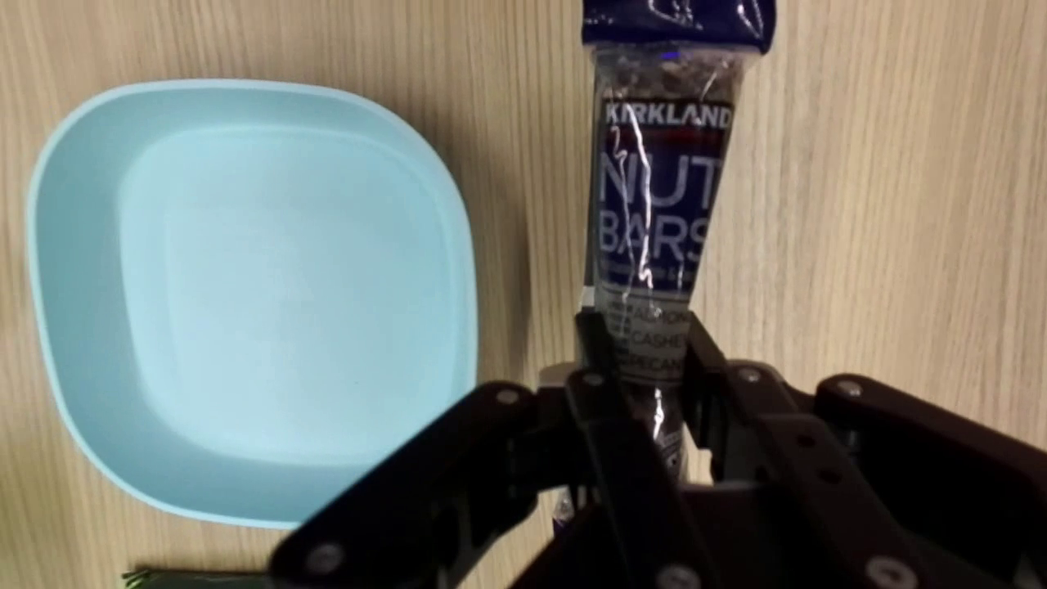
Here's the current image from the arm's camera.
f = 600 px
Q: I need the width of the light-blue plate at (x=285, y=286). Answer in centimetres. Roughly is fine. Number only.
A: 18
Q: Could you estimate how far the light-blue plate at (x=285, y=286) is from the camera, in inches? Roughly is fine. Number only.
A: 11
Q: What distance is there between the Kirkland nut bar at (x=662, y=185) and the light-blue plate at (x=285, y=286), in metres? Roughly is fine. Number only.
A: 0.20
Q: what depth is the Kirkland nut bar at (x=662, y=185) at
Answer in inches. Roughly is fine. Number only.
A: 5
